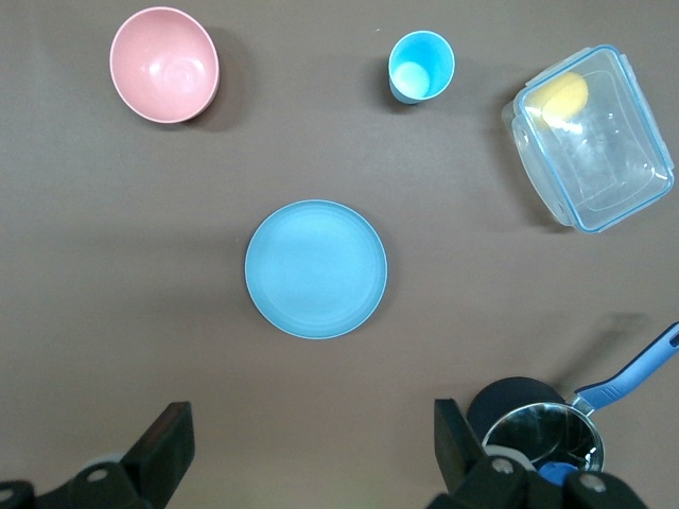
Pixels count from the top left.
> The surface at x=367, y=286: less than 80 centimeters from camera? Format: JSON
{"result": true}
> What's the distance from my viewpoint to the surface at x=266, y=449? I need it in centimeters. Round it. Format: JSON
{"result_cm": 65}
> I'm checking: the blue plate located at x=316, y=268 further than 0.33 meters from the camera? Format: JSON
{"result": true}
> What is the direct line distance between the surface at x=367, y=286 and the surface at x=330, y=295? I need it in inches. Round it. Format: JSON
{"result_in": 2}
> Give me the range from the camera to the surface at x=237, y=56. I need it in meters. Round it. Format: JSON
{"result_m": 0.55}
